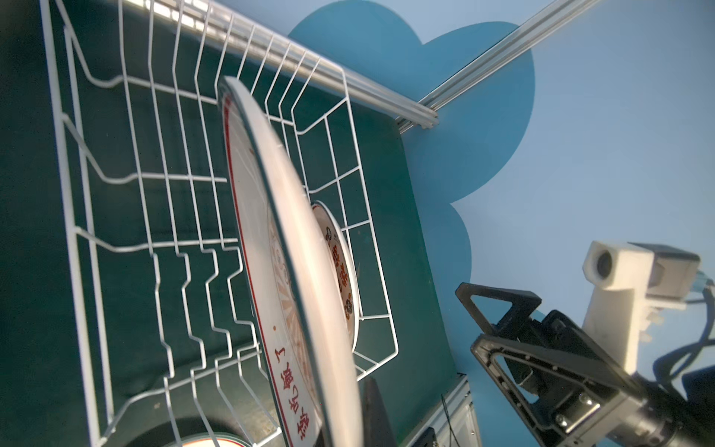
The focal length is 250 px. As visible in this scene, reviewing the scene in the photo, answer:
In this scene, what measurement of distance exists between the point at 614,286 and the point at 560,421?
0.10 meters

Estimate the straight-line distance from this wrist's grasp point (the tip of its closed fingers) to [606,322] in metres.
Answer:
0.22

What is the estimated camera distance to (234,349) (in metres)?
0.33

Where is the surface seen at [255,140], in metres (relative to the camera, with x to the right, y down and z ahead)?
(-0.029, -0.029, 0.074)

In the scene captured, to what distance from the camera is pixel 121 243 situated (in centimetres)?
26.4

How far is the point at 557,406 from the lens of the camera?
168 millimetres

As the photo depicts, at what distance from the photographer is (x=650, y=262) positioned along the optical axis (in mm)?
173

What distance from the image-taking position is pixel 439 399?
63.7cm

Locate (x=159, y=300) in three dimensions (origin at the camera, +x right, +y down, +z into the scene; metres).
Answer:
(-0.217, 0.057, 0.281)

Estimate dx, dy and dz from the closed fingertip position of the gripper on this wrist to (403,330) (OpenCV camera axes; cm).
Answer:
(11.8, 13.2, 48.5)

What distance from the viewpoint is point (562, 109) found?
0.52 m

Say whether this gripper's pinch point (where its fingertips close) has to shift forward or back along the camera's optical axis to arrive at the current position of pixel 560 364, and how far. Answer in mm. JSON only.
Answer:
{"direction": "forward", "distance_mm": 76}

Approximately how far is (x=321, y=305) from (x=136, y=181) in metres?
0.33

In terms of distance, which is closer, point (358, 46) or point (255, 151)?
point (255, 151)

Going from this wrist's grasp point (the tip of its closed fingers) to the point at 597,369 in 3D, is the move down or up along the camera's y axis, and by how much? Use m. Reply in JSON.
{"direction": "down", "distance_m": 0.027}

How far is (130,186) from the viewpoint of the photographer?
0.27 meters

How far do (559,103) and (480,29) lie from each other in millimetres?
218

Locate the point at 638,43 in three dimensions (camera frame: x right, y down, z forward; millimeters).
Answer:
(503, -336, 445)

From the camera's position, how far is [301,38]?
1.369 feet

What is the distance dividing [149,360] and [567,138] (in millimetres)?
781

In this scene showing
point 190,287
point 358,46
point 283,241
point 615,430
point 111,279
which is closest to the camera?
point 283,241

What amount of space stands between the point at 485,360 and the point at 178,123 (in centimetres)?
40.8

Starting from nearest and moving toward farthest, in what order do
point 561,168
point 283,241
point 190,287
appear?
point 283,241 → point 190,287 → point 561,168

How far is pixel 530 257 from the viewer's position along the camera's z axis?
1.925 ft

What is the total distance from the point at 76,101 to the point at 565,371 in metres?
0.48

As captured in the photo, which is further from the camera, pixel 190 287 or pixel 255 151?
pixel 190 287

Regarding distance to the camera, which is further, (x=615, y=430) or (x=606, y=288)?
(x=606, y=288)
